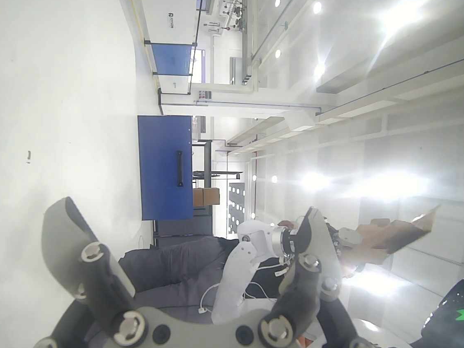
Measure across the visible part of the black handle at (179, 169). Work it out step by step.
Real size: about 13.7 cm
Edge pixels: (179, 150), (180, 186)
Apparent size = sqrt((180 - 179)^2 + (186 - 150)^2) = 36 px
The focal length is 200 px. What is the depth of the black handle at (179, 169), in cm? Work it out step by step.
Distance = focal length * real size / apparent size = 200 * 13.7 / 36 = 76.1 cm
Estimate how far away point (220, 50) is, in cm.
606.8
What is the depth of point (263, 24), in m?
5.272
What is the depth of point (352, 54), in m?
4.048
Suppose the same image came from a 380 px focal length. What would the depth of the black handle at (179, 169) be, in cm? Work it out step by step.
Distance = focal length * real size / apparent size = 380 * 13.7 / 36 = 144.6 cm
